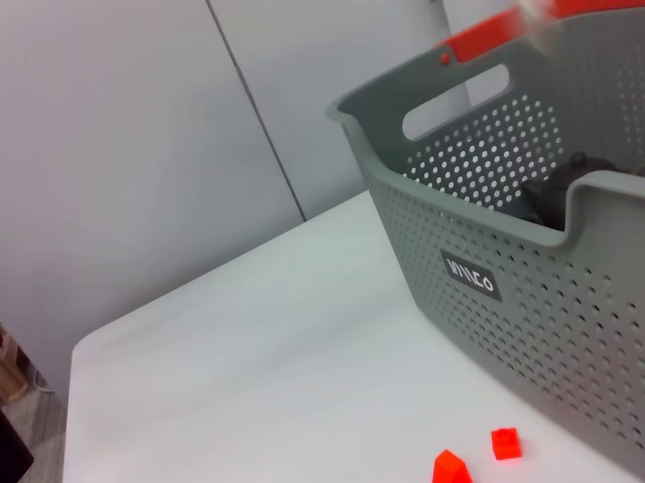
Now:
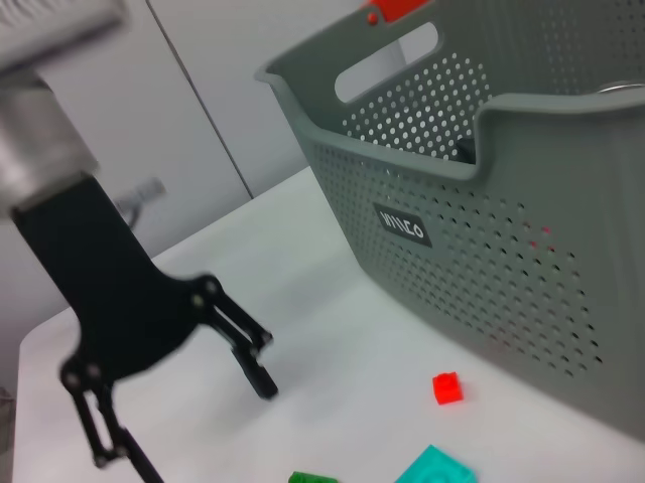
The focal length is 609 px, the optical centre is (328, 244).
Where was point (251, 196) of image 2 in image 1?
[304, 218]
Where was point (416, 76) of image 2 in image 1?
[485, 117]
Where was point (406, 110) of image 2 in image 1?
[472, 149]
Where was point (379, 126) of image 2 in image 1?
[444, 164]
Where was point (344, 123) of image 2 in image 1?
[409, 160]
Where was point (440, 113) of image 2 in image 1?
[507, 153]
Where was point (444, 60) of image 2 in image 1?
[514, 102]
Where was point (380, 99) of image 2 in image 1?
[446, 137]
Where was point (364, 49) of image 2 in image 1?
[434, 89]
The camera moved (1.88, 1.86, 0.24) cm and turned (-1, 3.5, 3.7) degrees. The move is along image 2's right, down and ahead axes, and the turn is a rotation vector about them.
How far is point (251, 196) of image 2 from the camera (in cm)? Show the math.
Same point in image 1: (304, 218)
Lens distortion: small
Corrected for the turn = (304, 218) rotated by (1, -3.5, -3.7) degrees = (265, 210)
Parallax in x = 265 - 251 = 14 px
Pixels from centre = 265 - 328 = -63 px
Depth = (focal length · move right - pixels from centre · move ahead) / parallax = (609 · 1.88 - (-63) · 0.24) / 14 = (1144.92 - (-15.12)) / 14 = 1160.04 / 14 = 82.9 cm
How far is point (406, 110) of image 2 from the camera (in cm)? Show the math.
Same point in image 1: (472, 149)
Lens distortion: small
Corrected for the turn = (472, 149) rotated by (1, -3.5, -3.7) degrees = (427, 131)
Parallax in x = 427 - 406 = 21 px
Pixels from centre = 427 - 328 = 99 px
Depth = (focal length · move right - pixels from centre · move ahead) / parallax = (609 · 1.88 - 99 · 0.24) / 21 = (1144.92 - 23.76) / 21 = 1121.16 / 21 = 53.4 cm
